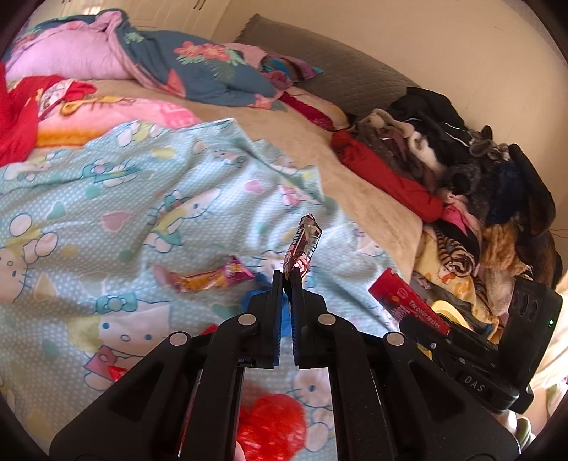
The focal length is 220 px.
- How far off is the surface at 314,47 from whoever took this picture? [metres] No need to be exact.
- The camera is 1.24 metres from the surface at 314,47.
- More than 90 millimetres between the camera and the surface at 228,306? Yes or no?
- Yes.
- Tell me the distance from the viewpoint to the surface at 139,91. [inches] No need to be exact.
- About 19 inches from the camera.
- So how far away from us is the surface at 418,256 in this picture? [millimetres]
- That's 774 millimetres.
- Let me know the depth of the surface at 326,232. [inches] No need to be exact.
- 13 inches or so.
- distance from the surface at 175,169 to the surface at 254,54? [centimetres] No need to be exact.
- roughly 120 centimetres
